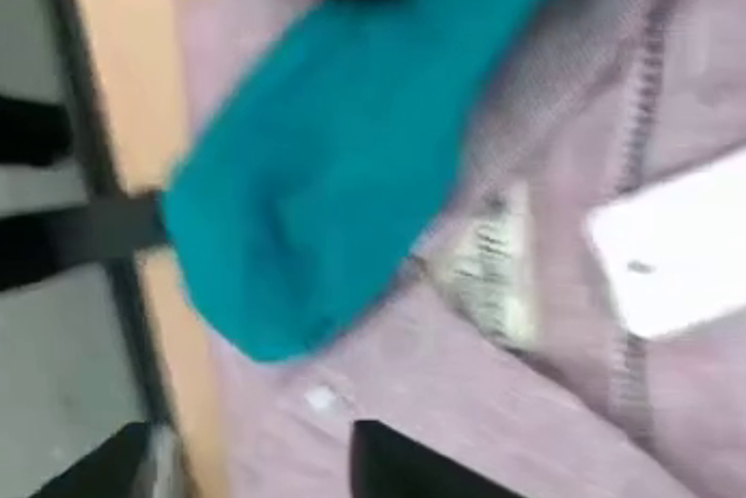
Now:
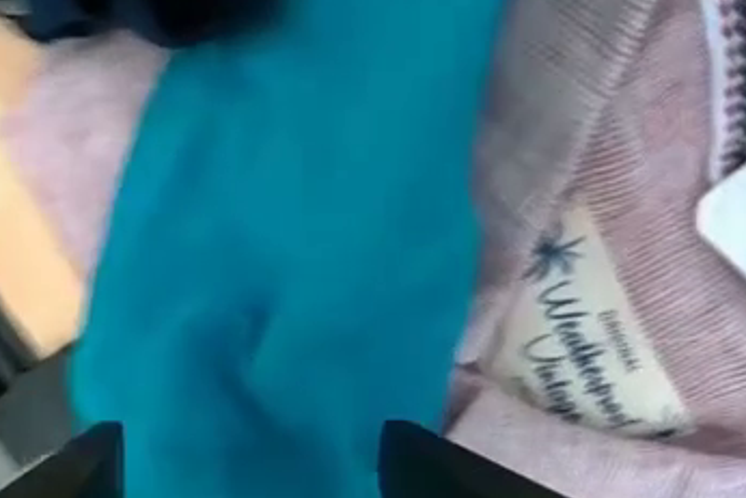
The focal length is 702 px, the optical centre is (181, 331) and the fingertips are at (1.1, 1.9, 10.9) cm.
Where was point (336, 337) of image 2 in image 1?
[346, 202]
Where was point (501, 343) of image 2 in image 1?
[440, 252]
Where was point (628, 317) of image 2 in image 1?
[528, 267]
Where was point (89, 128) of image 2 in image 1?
[244, 27]
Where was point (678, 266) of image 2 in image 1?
[564, 245]
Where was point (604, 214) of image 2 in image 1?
[535, 193]
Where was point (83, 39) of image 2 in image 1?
out of view
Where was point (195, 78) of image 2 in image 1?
[330, 20]
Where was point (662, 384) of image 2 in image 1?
[529, 318]
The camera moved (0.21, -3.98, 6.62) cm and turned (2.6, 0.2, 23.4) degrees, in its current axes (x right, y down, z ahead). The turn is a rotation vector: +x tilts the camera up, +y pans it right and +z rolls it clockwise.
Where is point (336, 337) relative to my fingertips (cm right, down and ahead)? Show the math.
Same point in image 1: (346, 202)
Lens distortion: small
Without the rotation = (346, 202) rotated by (-2.6, -0.2, -23.4) degrees = (284, 180)
Disparity in y = 180 - 337 = -157 px
Pixels from centre = 180 - 331 = -151 px
Depth = (focal length × move down - pixels from centre × move ahead) / disparity = (702 × (-3.98) - (-151) × 6.62) / (-157) = (-2793.96 - (-999.62)) / (-157) = -1794.34 / (-157) = 11.4 cm
Right of the camera = (x - centre x) × depth / focal length = (336 - 181) × 11.4 / 702 = 2.5 cm
Down from the camera = (y - centre y) × depth / focal length = (337 - 331) × 11.4 / 702 = 0.1 cm
From the fingertips = (right, down, depth) - fingertips = (2.5, 0.1, 11.4) - (1.1, 1.9, 10.9) = (1.4, -1.8, 0.5) cm
Would closing now pinch that exact spot? maybe
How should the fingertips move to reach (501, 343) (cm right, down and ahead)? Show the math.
Same point in image 1: (440, 252)
Lens distortion: small
Without the rotation = (440, 252) rotated by (-2.6, -0.2, -23.4) degrees = (390, 188)
Disparity in y = 188 - 343 = -155 px
Pixels from centre = 188 - 331 = -143 px
Depth = (focal length × move down - pixels from centre × move ahead) / disparity = (702 × (-3.98) - (-143) × 6.62) / (-155) = (-2793.96 - (-946.66)) / (-155) = -1847.3 / (-155) = 11.9 cm
Right of the camera = (x - centre x) × depth / focal length = (501 - 181) × 11.9 / 702 = 5.4 cm
Down from the camera = (y - centre y) × depth / focal length = (343 - 331) × 11.9 / 702 = 0.2 cm
From the fingertips = (right, down, depth) - fingertips = (5.4, 0.2, 11.9) - (1.1, 1.9, 10.9) = (4.3, -1.7, 1.0) cm
Would closing now pinch that exact spot? no
